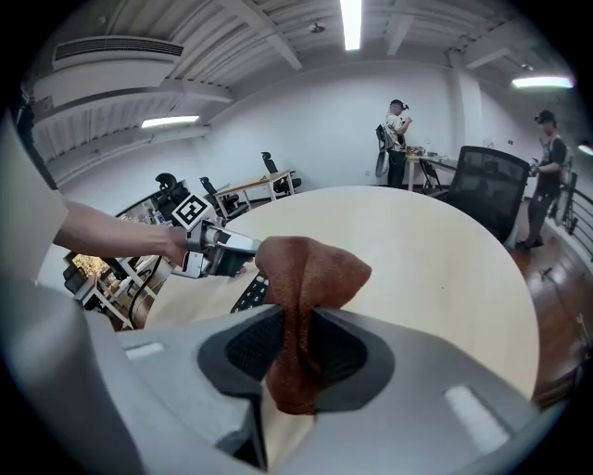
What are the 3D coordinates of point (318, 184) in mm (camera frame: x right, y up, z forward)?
(491, 1231, 3106)

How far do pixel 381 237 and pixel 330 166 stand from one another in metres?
2.973

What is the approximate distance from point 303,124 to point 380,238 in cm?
319.9

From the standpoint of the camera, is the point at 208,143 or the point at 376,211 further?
the point at 208,143

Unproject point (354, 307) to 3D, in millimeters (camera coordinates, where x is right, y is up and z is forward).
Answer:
(94, -115, 206)

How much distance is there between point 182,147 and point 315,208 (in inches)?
188.98

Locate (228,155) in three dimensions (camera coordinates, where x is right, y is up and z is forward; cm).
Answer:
(-189.0, 225.8, 331.4)

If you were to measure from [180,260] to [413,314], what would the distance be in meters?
0.438

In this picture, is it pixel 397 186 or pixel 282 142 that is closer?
pixel 397 186

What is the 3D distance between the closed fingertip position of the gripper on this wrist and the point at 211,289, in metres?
0.295

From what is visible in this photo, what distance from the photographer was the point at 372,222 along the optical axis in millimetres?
389

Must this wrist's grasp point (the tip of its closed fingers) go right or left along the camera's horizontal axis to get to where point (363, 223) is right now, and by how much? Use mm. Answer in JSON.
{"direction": "right", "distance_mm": 207}

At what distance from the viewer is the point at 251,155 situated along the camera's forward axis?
10.367 ft

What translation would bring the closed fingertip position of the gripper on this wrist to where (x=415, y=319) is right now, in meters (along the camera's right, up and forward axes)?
(0.185, -0.071, 0.048)

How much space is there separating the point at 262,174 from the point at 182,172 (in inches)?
92.77

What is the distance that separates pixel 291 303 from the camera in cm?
9.0

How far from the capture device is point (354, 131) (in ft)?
7.413

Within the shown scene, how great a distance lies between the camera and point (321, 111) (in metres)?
2.229

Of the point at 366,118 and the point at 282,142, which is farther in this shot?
the point at 282,142

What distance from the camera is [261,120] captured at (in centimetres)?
262.3

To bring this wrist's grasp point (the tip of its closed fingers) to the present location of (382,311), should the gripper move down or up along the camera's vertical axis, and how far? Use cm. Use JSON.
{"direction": "down", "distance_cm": 6.3}

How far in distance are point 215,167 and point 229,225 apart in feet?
13.868

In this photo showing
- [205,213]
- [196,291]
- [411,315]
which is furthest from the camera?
[196,291]

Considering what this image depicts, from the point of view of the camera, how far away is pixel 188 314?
0.816 feet

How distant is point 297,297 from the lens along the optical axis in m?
0.092

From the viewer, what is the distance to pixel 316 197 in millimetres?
660

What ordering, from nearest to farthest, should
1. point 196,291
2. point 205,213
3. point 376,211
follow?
point 205,213 < point 196,291 < point 376,211
